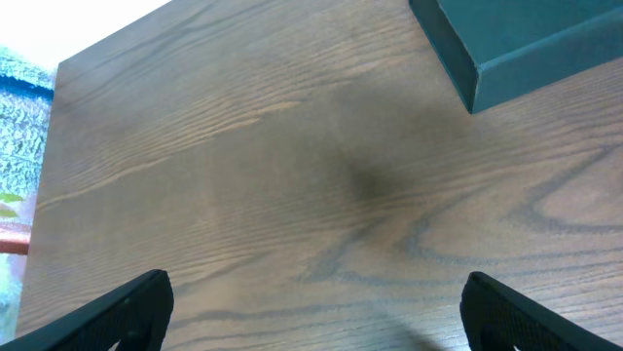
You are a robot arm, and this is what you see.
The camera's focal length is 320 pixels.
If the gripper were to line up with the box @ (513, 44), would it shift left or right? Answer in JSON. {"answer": "right"}
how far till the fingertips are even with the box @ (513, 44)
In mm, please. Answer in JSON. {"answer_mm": 221}
